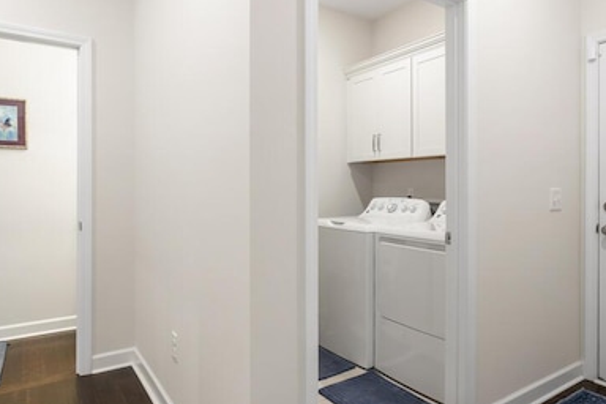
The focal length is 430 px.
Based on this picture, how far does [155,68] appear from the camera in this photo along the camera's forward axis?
2551 mm

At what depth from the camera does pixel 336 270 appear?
3.17 metres

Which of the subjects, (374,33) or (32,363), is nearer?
(32,363)

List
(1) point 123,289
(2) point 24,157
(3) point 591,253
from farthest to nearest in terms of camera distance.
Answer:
(2) point 24,157, (1) point 123,289, (3) point 591,253

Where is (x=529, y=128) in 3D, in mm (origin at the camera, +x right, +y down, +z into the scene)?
(1286, -417, 2308)

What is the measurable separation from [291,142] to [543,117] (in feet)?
5.65

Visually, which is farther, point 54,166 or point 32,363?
point 54,166

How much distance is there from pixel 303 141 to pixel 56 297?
10.6 ft

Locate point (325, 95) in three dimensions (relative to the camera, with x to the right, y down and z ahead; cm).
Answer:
(22, -97, 382)

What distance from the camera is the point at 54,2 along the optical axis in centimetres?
278

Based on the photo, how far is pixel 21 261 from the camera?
145 inches

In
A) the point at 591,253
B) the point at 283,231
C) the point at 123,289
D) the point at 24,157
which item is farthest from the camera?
the point at 24,157

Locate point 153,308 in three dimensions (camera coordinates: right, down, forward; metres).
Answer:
(-0.87, 0.62, 2.62)

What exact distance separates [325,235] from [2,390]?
2.21 metres

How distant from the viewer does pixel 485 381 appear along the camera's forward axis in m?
2.13

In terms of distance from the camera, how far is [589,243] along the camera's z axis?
8.48 feet

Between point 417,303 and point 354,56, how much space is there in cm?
247

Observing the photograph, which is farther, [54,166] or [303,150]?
[54,166]

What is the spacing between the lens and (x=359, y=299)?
2.96 meters

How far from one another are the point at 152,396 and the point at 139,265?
2.73 feet

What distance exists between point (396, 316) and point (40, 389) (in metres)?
2.21

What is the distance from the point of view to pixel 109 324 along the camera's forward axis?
3038 mm

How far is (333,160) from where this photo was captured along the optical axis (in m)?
3.89
